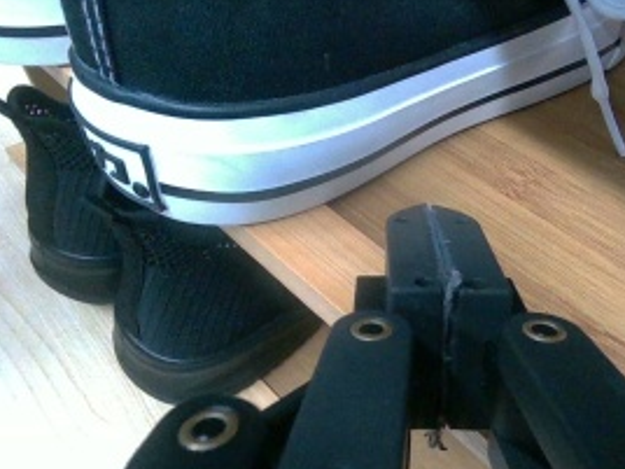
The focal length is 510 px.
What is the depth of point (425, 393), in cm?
8.3
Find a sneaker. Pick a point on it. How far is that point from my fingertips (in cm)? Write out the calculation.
Where the fingertips would meet: pixel (417, 257), depth ≈ 11.2 cm
Sneaker: pixel (281, 68), depth ≈ 10.5 cm
Forward = object depth - fingertip depth = 10.5 - 11.2 = -0.7 cm
Right of the fingertips ≈ -2.9 cm
Down from the fingertips ≈ -4.0 cm
Total distance = √(forward² + right² + down²) = √((-0.7)² + (-2.9)² + (-4.0)²) = 5.0 cm
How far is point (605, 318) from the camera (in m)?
0.121
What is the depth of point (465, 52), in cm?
13.7
